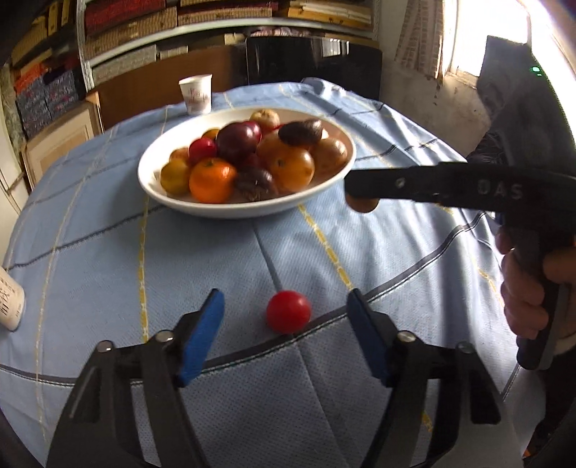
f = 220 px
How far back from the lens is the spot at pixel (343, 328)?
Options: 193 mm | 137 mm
137 mm

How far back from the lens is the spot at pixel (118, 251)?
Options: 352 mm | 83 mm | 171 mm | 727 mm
171 mm

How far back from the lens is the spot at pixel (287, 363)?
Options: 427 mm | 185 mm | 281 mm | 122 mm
122 mm

